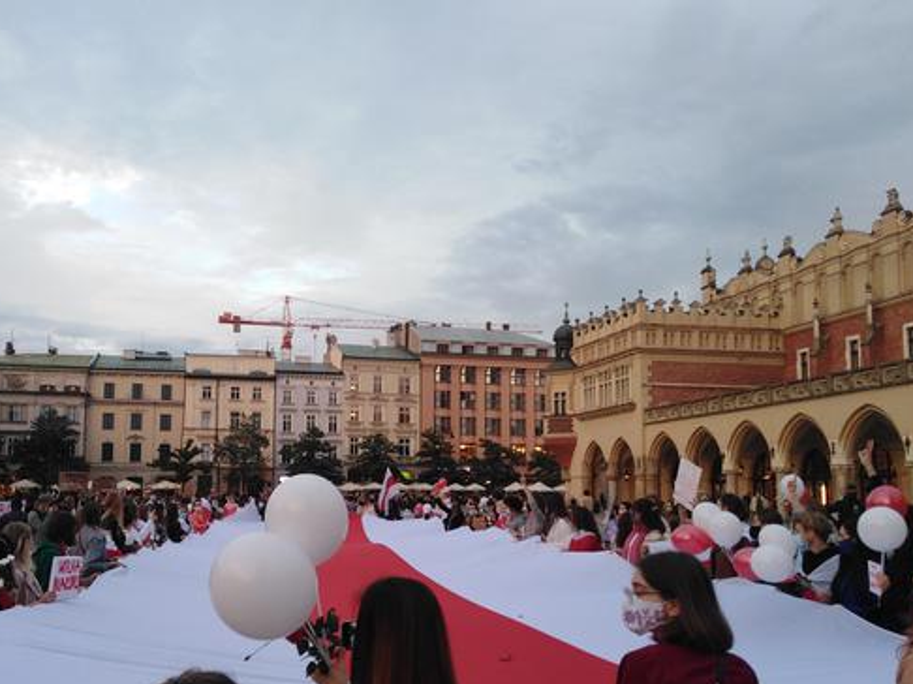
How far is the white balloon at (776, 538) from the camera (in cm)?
705.1
